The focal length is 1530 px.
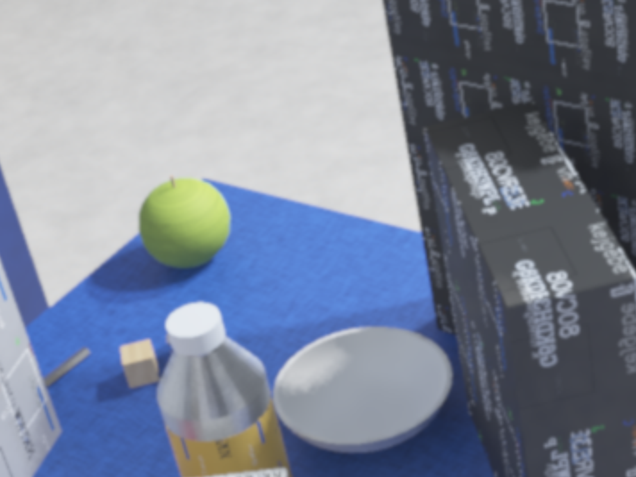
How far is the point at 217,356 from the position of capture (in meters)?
0.831

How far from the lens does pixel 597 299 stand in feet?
2.313

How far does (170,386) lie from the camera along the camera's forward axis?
0.839m

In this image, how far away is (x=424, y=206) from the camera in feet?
3.182

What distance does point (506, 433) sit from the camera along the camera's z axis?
2.632 feet

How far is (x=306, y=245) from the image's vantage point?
1140 mm

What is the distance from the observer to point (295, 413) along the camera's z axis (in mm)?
964

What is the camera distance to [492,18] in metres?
0.849
